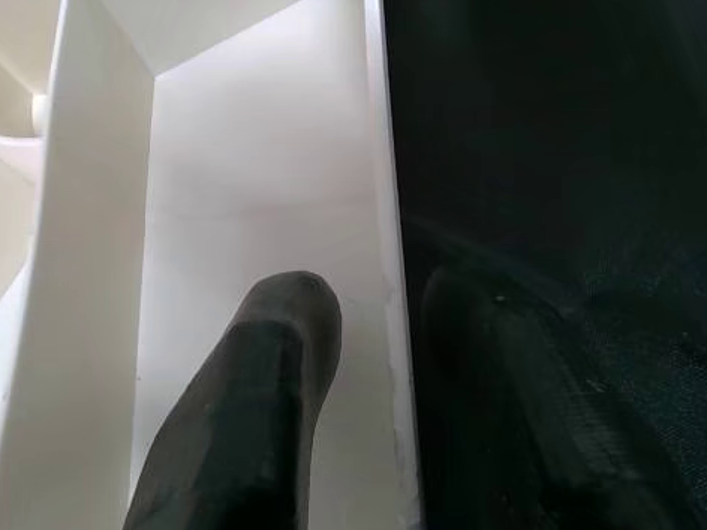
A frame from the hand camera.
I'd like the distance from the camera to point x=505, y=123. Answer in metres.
0.127

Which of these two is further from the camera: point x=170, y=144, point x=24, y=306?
point x=170, y=144

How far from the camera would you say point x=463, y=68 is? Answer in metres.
0.135

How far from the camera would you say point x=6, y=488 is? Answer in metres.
0.083

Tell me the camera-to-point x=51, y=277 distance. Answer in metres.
0.110

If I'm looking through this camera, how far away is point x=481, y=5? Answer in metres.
0.137

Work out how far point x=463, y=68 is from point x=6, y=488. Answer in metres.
0.119

